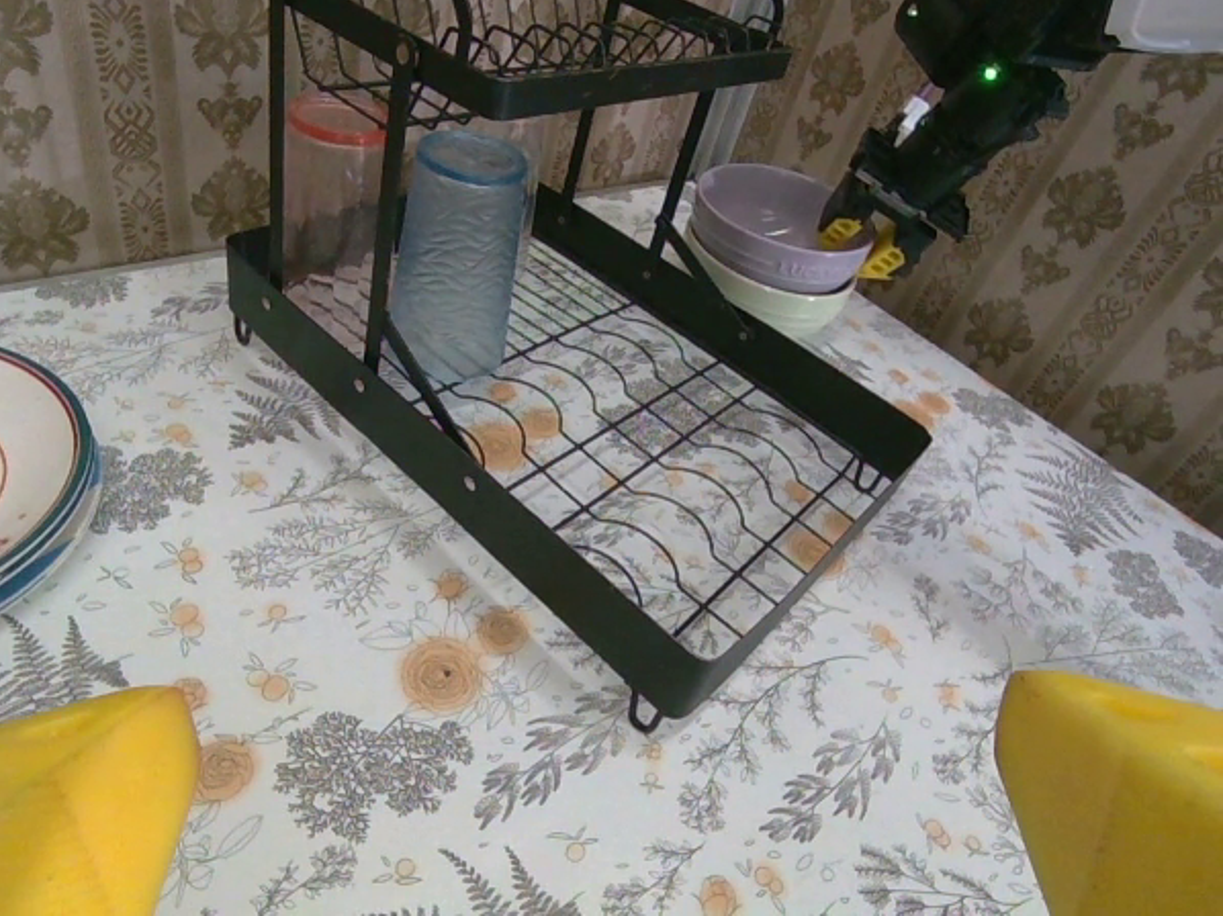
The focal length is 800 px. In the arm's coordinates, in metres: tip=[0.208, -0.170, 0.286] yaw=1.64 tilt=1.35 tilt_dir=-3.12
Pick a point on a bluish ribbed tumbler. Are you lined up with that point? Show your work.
Bluish ribbed tumbler: at (461, 242)
Where the gripper would land if lowered straight down: below the picture
Gap right in the picture ~ -0.042 m
Gap up in the picture ~ 0.384 m
Picture right, in the arm's axes = (cos(yaw), sin(yaw)) = (cos(1.64), sin(1.64)) = (-0.069, 0.998)
Picture up, in the arm's axes = (-sin(yaw), cos(yaw)) = (-0.998, -0.069)
Move = gap right * picture right + gap up * picture up = -0.042 * (-0.069, 0.998) + 0.384 * (-0.998, -0.069) = (-0.380, -0.068) m
Target = tip + move = (0.208, -0.170) + (-0.380, -0.068) = (-0.172, -0.238) m
Length of the move = sqrt((-0.380)**2 + (-0.068)**2) = 0.386 m
Lined up (within 0.02 m)? 0.386 >= 0.02, so no
